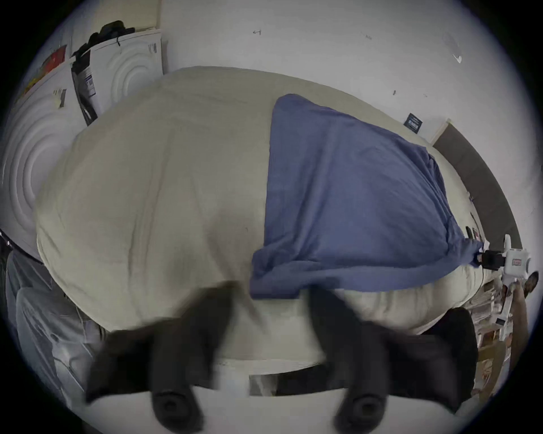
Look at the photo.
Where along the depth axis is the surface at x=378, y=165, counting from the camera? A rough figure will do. Roughly 277 millimeters.
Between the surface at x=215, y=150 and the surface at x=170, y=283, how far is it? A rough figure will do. approx 190 millimeters
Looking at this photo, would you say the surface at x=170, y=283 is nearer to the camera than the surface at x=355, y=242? Yes
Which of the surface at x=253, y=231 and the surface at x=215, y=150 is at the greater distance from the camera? The surface at x=215, y=150 is the farther one.
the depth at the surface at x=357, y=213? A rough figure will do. The surface at x=357, y=213 sits about 204 millimeters away.
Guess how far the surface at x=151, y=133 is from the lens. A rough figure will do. About 222 millimeters.
